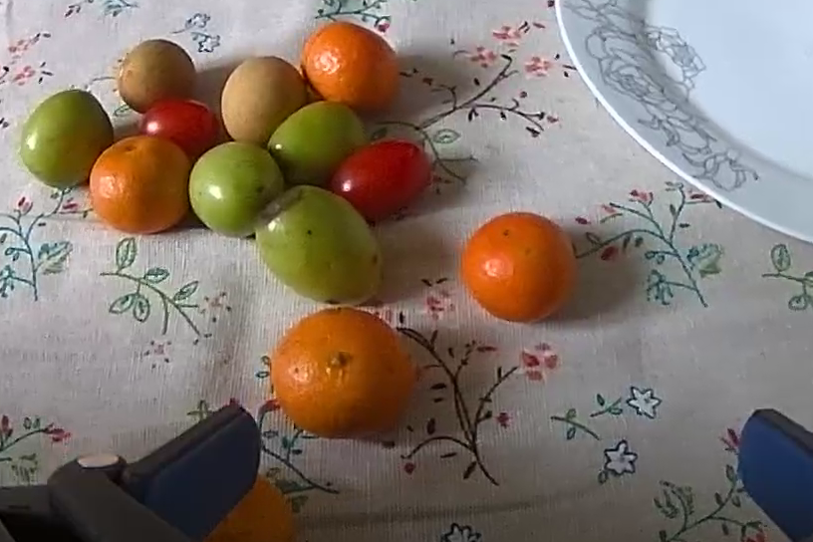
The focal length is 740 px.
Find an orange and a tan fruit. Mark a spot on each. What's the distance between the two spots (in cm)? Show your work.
Orange: at (517, 265), depth ~ 19.3 cm
Tan fruit: at (262, 90), depth ~ 22.2 cm
Offset across the image ~ 9.6 cm
Depth offset = 22.2 - 19.3 = 2.9 cm
Total distance = sqrt(offset across the image**2 + depth offset**2) = sqrt(9.6**2 + 2.9**2) = 10.0 cm
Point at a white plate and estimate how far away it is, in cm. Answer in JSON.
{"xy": [771, 54], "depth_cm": 27.9}
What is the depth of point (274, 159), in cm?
20.8
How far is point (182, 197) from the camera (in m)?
0.208
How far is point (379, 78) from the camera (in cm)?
23.2
